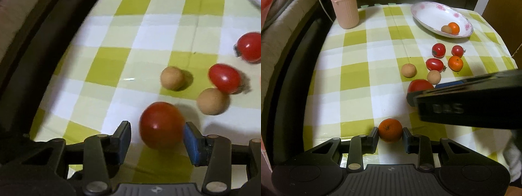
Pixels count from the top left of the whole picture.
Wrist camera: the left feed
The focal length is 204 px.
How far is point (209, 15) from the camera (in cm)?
24.4
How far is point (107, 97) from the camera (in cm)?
24.4
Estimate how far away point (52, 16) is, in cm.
29.3
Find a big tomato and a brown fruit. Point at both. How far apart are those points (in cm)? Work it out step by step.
Big tomato: pixel (161, 125), depth: about 15.0 cm
Brown fruit: pixel (212, 104), depth: about 17.9 cm
Gap in the image plane: about 4.9 cm
Depth gap = 17.9 - 15.0 = 2.9 cm
Distance = sqrt(gap in the image plane^2 + depth gap^2) = sqrt(4.9^2 + 2.9^2) = 5.7 cm
